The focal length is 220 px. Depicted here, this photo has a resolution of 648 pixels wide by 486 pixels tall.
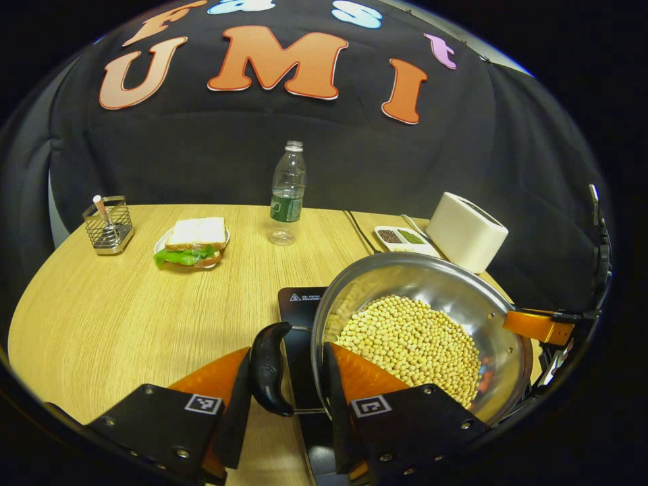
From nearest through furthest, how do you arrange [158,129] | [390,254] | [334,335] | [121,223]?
[334,335] → [390,254] → [121,223] → [158,129]

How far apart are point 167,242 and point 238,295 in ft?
0.556

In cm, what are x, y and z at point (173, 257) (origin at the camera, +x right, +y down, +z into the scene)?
(-25.1, 2.7, 29.9)

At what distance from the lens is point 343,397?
0.076 metres

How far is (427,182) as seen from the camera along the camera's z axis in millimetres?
673

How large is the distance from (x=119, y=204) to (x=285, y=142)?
0.467 m

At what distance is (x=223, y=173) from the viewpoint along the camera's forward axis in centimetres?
55.9

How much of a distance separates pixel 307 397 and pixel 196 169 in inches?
26.23

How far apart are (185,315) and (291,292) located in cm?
15.7

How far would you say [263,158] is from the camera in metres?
0.563

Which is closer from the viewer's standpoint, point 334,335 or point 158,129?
point 334,335

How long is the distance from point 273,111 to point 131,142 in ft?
1.512

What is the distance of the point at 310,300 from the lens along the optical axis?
25.1 centimetres

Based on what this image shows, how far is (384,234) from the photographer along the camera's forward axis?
0.504 meters

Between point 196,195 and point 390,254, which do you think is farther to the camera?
point 196,195

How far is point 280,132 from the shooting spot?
20.63 inches

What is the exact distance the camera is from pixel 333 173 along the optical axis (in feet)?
2.051

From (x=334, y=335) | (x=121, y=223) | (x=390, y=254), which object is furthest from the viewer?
(x=121, y=223)

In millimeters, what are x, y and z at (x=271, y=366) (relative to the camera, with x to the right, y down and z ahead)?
(-28, 83, 105)

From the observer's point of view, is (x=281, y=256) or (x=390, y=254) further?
(x=281, y=256)

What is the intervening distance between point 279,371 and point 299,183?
1.135ft

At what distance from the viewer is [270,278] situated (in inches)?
13.80

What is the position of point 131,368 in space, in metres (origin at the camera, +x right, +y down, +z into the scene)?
(-0.221, 0.175, 0.135)
